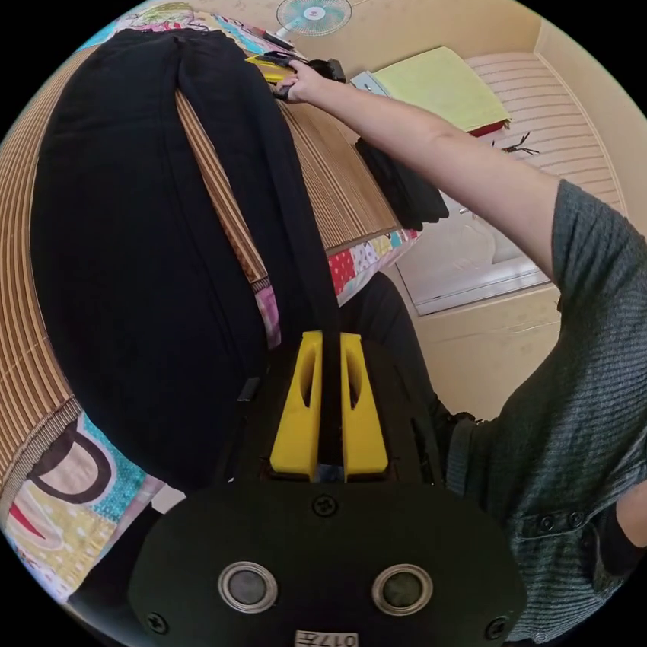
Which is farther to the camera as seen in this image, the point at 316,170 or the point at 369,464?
the point at 316,170

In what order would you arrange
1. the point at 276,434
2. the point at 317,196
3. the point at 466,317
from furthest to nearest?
1. the point at 466,317
2. the point at 317,196
3. the point at 276,434

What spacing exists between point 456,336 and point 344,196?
1155 millimetres

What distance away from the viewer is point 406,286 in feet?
8.584

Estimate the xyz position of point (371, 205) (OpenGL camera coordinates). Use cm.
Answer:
(14.0, 35.3, -58.2)

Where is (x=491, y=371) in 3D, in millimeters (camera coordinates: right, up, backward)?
(805, -216, -822)

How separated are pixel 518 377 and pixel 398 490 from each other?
1.082 m

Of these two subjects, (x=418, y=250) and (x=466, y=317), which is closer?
(x=466, y=317)

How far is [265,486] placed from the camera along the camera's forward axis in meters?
0.047

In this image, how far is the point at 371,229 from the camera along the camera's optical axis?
0.529m

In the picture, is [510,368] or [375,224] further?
[510,368]

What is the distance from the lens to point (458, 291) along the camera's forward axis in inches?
92.12

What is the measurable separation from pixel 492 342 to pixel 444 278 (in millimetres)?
1605

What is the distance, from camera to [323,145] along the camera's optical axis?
0.474m

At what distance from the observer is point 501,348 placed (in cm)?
89.4

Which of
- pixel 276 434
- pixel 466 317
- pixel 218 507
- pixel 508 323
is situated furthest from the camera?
pixel 466 317

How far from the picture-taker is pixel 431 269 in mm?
2373

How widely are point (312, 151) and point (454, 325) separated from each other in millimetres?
1374

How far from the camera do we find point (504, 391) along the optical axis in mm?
686

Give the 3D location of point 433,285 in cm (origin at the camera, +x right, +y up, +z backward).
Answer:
(136.4, 48.7, -245.4)

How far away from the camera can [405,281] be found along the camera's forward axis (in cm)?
259.9

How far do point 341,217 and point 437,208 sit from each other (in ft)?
1.914

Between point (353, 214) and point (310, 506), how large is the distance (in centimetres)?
53.5
